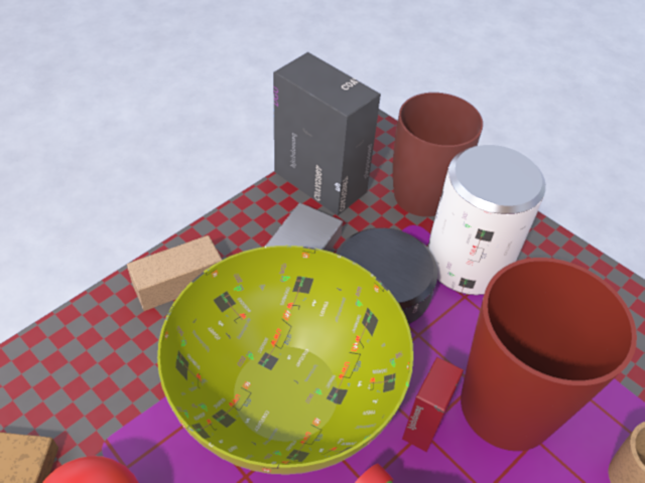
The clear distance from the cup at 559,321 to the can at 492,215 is 54 mm.
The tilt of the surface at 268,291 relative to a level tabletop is 57°.
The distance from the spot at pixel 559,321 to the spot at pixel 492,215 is 89 mm.
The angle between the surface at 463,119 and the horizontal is 89°.
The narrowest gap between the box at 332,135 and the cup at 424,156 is 18 mm.
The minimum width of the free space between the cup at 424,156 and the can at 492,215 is 16 mm.
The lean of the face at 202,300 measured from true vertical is 20°.
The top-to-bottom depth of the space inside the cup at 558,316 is 118 mm.
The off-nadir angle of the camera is 40°.
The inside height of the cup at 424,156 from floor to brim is 90 mm.
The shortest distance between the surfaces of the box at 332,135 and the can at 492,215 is 83 mm.
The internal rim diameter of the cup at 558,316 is 88 mm.
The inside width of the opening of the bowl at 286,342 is 165 mm.
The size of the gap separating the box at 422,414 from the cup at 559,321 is 7 mm.
